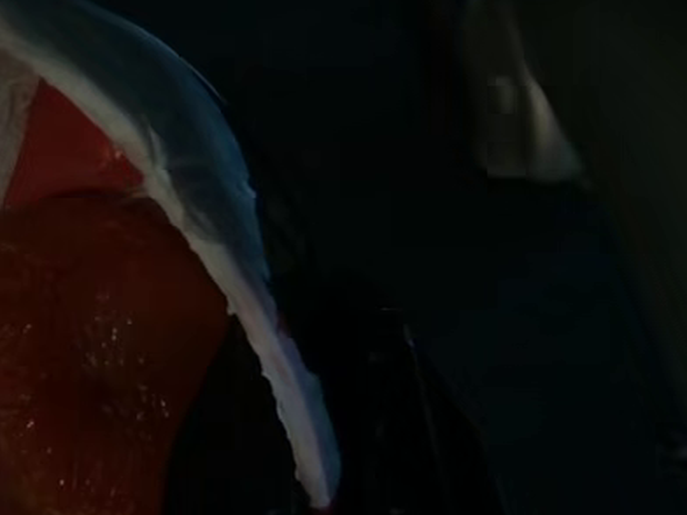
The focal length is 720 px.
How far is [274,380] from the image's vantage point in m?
0.07

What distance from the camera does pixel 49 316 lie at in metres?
0.10

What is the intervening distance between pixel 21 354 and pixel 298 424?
5.8cm

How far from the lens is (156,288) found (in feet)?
0.33

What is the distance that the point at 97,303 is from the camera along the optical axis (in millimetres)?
103

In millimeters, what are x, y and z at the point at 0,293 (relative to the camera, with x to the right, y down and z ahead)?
(-53, 6, 104)

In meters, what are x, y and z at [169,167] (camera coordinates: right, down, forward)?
(-0.015, -0.008, 0.061)

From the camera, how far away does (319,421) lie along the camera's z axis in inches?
2.58

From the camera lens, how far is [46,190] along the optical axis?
11.9 centimetres

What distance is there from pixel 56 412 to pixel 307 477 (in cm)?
5.5

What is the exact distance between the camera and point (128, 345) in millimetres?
102

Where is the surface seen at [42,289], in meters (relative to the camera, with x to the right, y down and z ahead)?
(-0.046, 0.005, 0.104)

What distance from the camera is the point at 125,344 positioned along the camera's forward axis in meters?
0.10

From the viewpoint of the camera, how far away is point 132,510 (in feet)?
0.34
